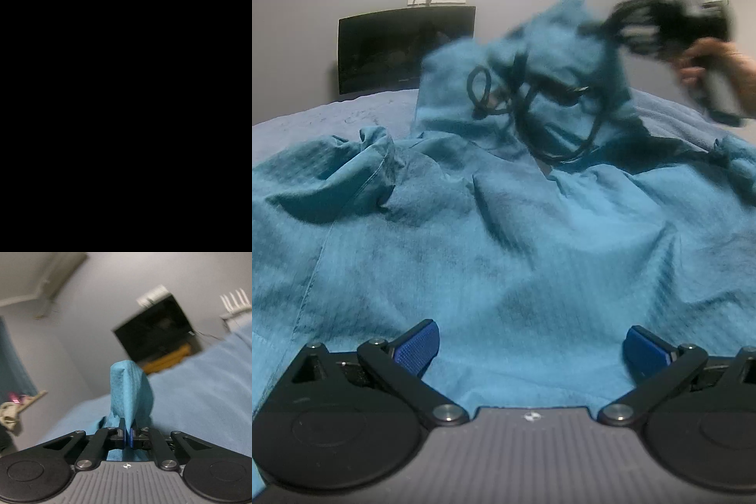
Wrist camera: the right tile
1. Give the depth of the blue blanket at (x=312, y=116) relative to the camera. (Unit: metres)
The estimated depth of the blue blanket at (x=312, y=116) from the camera is 0.555 metres.
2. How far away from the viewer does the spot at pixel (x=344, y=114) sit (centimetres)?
Along the camera's viewing axis, the spot at pixel (x=344, y=114) is 52.0 centimetres out.
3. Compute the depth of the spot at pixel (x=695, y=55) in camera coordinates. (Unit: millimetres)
Along the camera's viewing axis, the spot at pixel (x=695, y=55) is 225 millimetres out.
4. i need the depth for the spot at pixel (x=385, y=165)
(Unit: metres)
The range from the camera to the spot at pixel (x=385, y=165) is 0.172 metres.
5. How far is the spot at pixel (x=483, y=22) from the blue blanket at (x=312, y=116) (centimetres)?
distance from the spot at pixel (x=483, y=22) to the blue blanket at (x=312, y=116) is roughly 125.9 centimetres
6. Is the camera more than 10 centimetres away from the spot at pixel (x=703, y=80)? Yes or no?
Yes.
